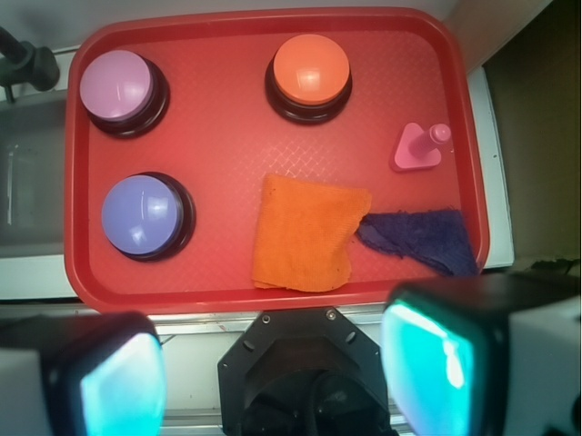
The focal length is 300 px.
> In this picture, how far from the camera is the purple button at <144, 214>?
254 mm
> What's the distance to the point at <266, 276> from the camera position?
274 mm
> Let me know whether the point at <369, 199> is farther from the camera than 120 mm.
Yes
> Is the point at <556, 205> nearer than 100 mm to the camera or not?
No
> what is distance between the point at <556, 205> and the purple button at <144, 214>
365 mm
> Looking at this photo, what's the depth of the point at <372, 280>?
284 mm
